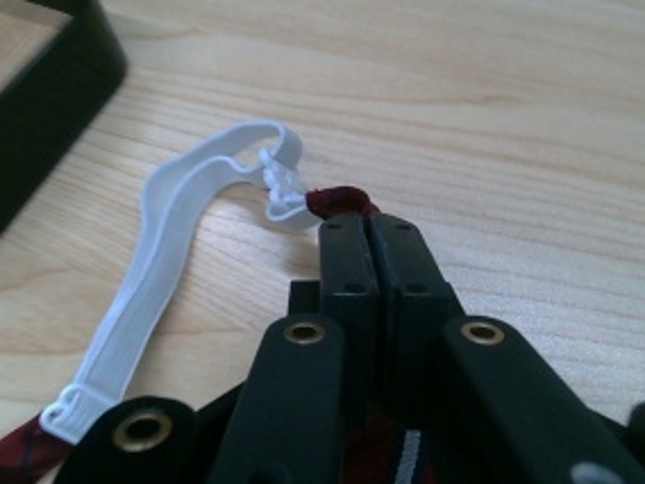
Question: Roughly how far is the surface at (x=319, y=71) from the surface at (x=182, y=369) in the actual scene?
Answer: 103 millimetres

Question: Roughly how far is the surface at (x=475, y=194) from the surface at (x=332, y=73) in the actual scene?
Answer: 63 millimetres

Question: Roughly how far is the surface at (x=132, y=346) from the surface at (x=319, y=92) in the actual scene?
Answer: 96 millimetres

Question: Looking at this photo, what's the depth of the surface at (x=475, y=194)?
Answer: 140 millimetres

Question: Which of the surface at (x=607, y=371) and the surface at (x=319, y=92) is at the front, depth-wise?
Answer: The surface at (x=607, y=371)

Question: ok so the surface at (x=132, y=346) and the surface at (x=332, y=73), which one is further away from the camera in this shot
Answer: The surface at (x=332, y=73)

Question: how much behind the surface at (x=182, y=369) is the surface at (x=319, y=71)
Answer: 40 millimetres

